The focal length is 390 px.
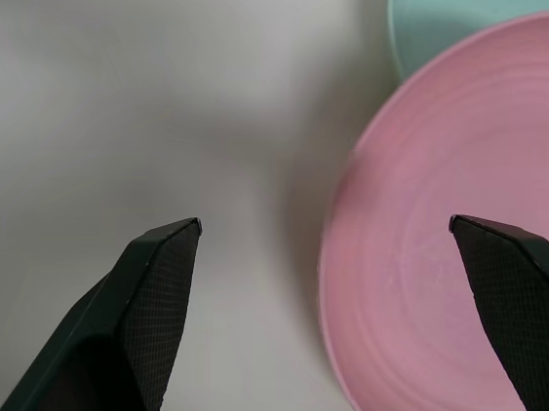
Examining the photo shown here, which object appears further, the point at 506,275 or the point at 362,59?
the point at 362,59

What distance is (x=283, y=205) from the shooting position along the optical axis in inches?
7.06

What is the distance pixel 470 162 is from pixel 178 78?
0.462ft

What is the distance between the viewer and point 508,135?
0.174 meters

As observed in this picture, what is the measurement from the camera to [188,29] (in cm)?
18.3

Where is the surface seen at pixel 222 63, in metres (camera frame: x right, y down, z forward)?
(-0.025, -0.068, 0.184)

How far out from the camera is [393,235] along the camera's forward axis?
0.176m

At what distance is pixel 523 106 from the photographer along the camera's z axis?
17.1 centimetres

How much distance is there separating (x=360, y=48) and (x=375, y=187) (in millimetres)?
76

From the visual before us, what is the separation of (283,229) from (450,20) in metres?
0.147

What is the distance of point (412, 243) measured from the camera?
17.7 centimetres

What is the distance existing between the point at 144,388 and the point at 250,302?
0.106 m

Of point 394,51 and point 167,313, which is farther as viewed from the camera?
point 394,51

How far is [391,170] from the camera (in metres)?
0.172

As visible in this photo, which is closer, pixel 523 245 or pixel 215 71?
pixel 523 245

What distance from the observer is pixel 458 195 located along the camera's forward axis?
0.177 m

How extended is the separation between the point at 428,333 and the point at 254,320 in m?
0.082

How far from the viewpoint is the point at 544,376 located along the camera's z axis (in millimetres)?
68

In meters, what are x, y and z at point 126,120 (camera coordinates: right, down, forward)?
(-0.066, -0.038, 0.173)

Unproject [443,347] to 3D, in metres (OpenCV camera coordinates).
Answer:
(0.080, 0.067, 0.181)
